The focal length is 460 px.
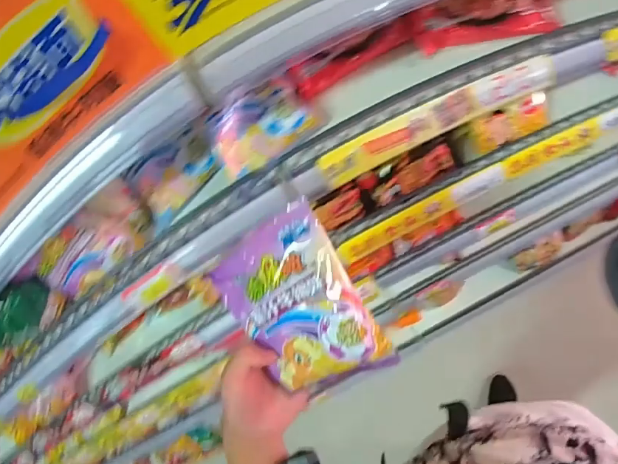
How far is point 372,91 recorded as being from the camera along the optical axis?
48.4cm

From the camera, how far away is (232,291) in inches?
16.68

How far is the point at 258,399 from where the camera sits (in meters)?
0.44

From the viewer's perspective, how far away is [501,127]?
623mm

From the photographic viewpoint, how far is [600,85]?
2.093 feet

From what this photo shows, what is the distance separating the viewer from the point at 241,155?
19.17 inches

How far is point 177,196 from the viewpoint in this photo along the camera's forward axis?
0.53m

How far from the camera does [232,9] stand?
30.9cm
